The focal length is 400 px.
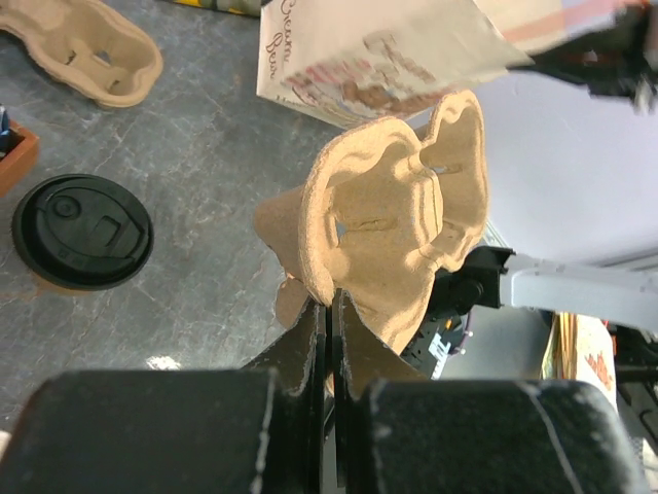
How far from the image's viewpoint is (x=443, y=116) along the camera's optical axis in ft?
0.706

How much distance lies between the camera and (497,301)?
1.762ft

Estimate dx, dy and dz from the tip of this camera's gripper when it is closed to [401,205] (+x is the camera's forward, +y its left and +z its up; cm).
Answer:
(4.3, -3.3, 3.9)

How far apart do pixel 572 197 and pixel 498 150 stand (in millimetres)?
165

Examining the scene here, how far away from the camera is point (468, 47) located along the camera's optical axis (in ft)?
1.191

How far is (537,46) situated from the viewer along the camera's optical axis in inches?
14.61

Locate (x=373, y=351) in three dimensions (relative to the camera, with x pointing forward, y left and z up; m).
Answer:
(0.089, -0.009, -0.023)

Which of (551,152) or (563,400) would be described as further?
(551,152)

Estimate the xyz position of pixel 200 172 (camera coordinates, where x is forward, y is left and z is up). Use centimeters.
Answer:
(47.1, 15.7, 8.9)

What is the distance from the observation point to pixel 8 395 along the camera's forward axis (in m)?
0.309

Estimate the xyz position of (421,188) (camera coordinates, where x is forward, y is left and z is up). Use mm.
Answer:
(192, -41, 28)

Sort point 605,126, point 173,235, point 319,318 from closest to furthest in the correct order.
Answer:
point 319,318
point 173,235
point 605,126

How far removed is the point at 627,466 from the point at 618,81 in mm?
397

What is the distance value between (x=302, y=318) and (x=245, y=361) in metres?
0.352

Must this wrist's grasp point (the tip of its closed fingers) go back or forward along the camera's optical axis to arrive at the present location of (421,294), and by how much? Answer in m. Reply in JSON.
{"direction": "forward", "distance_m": 0.044}

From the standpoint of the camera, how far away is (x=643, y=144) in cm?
64.9

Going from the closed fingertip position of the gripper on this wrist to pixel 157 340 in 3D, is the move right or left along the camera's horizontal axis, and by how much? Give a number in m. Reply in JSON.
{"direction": "left", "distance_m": 0.170}

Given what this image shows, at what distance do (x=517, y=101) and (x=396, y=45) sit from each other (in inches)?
16.48

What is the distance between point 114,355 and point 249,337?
0.445 feet

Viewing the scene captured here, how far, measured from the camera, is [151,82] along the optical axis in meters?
0.413

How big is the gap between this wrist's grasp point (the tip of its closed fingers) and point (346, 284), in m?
0.041

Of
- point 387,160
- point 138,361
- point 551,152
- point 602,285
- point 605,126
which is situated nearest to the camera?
point 387,160

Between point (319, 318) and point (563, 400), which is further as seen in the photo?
point (319, 318)

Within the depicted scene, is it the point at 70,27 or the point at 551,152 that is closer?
the point at 70,27

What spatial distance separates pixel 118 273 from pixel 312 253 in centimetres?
23.1

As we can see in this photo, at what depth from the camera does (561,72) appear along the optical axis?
0.367 metres

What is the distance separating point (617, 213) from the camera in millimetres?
738
